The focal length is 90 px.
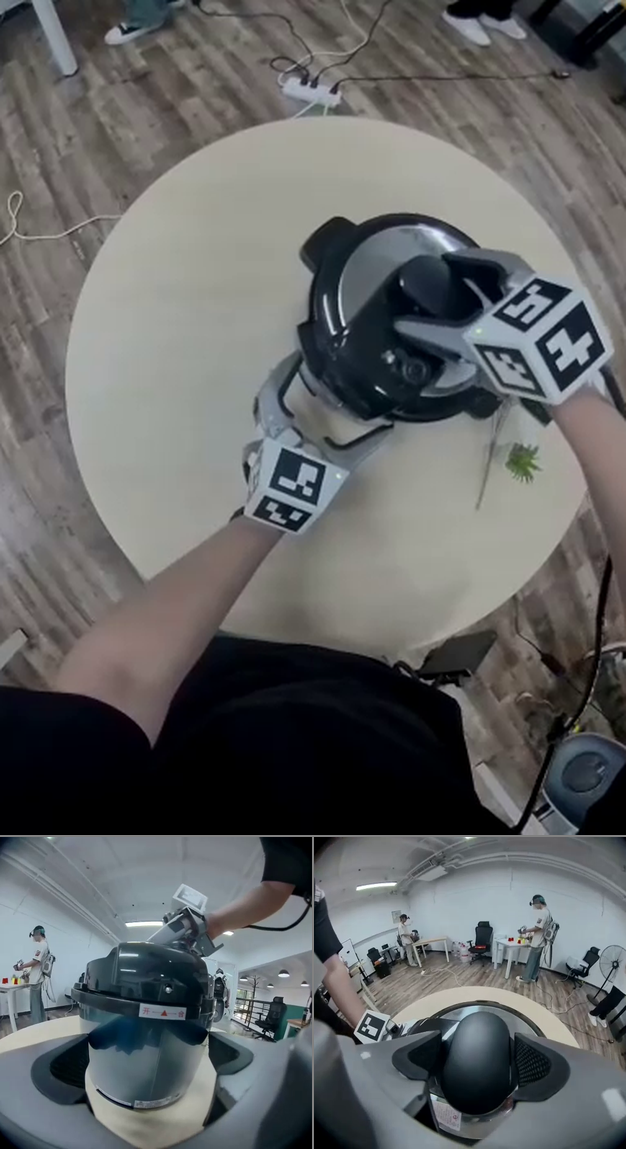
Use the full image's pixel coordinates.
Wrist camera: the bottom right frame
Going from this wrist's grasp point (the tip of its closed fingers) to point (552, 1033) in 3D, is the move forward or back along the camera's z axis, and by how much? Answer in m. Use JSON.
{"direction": "forward", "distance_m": 0.211}

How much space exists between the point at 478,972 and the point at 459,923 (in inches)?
77.39

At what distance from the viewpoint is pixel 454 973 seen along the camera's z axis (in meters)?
2.342

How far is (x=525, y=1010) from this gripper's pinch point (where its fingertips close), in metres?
0.454

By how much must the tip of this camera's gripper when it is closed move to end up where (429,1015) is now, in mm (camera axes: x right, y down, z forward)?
(-216, 71, 355)

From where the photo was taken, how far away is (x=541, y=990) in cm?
157.0

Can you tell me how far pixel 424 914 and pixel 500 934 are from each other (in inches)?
134.03

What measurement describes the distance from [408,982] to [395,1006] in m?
0.787

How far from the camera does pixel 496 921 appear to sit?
2.114 meters

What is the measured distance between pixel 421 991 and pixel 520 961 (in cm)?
278.2

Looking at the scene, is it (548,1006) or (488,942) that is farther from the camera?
(488,942)

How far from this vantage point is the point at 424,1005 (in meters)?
0.520

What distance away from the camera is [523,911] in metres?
1.596

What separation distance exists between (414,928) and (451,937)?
247.6cm

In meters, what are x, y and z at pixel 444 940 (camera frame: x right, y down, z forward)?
(-0.757, -1.524, 2.425)

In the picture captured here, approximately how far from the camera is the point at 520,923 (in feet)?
6.030

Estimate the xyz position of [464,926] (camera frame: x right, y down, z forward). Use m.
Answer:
(-0.226, -2.209, 2.646)

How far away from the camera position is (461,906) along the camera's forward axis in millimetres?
2255

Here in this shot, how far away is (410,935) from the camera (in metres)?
2.246

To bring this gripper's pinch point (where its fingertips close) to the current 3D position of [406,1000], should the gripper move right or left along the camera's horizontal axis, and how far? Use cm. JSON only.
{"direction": "left", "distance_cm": 129.3}

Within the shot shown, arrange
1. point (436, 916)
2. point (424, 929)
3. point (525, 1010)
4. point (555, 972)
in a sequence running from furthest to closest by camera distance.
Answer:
point (424, 929) → point (436, 916) → point (555, 972) → point (525, 1010)

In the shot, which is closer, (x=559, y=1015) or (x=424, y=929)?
(x=559, y=1015)

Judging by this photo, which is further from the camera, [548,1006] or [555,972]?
[555,972]

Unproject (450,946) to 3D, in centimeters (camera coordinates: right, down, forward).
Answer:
(-80.8, -186.3, 338.2)

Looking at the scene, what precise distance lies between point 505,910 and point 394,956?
15.524 feet

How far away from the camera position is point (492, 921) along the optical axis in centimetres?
215.8

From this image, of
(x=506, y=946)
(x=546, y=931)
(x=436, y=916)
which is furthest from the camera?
(x=436, y=916)
